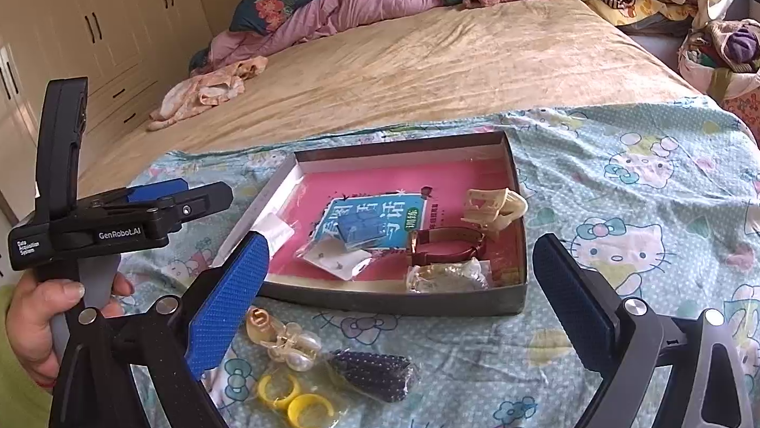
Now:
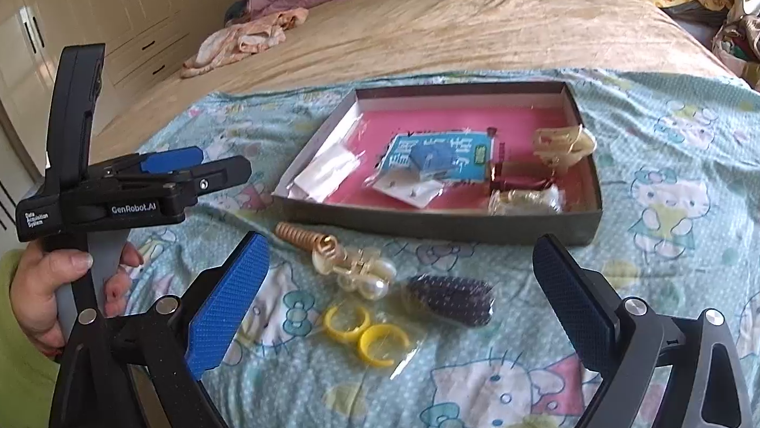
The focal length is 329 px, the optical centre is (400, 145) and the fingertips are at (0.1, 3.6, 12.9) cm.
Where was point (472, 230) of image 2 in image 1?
[396, 303]
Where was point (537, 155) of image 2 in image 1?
[465, 221]
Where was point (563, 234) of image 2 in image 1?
[489, 305]
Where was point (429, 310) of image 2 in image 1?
[349, 383]
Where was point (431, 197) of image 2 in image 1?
[357, 268]
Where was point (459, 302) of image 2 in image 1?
[377, 377]
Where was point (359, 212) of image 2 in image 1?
[287, 287]
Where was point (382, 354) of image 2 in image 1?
[307, 422]
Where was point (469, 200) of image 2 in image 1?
[395, 270]
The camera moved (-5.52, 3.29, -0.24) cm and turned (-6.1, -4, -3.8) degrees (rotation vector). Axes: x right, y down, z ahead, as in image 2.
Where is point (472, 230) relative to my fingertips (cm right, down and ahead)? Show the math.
Same point in image 1: (396, 303)
Lens distortion: too large to triangulate
Estimated depth ≈ 25.4 cm
Right of the camera ≈ 5.8 cm
Down from the camera ≈ 6.9 cm
From the fingertips = (right, down, depth) - fingertips = (5.8, 6.9, 25.4) - (0.1, 3.6, 12.9) = (5.7, 3.3, 12.5) cm
Between the fingers? no
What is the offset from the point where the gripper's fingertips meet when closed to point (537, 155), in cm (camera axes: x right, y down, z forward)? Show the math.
Same point in image 1: (465, 221)
Lens distortion: too large to triangulate
Estimated depth ≈ 30.8 cm
Right of the camera ≈ 13.6 cm
Down from the camera ≈ 1.0 cm
From the fingertips = (right, down, depth) - fingertips = (13.6, 1.0, 30.8) - (0.1, 3.6, 12.9) = (13.5, -2.6, 17.9) cm
Between the fingers? no
